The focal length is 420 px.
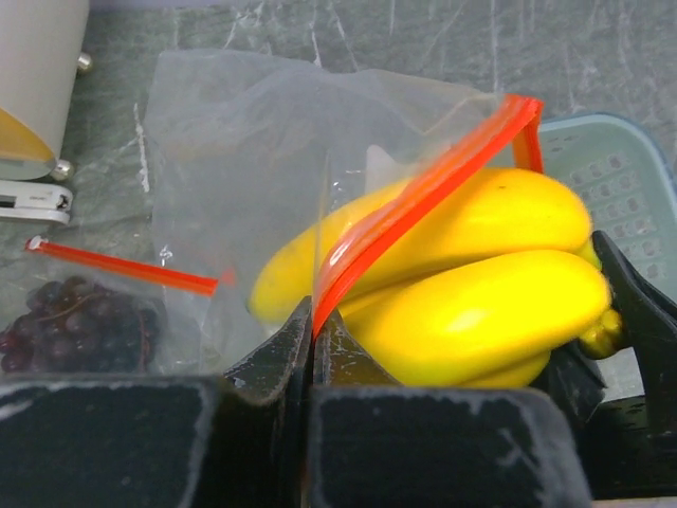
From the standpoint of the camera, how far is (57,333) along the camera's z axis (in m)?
0.362

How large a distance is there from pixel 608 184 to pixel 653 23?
0.407 metres

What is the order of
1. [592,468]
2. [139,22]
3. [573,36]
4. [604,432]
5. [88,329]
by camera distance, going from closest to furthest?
[592,468]
[604,432]
[88,329]
[139,22]
[573,36]

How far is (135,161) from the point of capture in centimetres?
45.8

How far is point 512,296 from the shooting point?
0.466 ft

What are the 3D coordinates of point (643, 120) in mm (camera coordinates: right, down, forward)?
(443, -198, 592)

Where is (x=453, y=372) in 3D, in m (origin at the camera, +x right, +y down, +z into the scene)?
(0.039, 0.039, 0.140)

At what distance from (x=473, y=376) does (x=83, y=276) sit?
0.375 metres

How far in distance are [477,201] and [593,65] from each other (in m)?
0.597

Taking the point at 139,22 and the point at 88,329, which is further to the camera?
the point at 139,22

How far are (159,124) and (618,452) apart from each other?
490 mm

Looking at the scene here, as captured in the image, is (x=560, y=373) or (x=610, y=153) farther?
(x=610, y=153)

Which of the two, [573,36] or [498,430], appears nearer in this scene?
[498,430]

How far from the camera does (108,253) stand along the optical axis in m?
0.439

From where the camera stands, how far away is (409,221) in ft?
0.411

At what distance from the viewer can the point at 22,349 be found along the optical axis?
0.353 m

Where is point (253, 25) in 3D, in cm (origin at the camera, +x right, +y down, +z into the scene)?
(-10.4, -28.5, 50.8)

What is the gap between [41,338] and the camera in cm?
35.7

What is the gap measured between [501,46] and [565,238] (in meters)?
0.519

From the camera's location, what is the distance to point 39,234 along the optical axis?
0.430 m

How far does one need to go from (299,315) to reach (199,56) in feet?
1.535

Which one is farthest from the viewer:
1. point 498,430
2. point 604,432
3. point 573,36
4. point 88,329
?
point 573,36

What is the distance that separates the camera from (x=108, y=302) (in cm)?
38.1
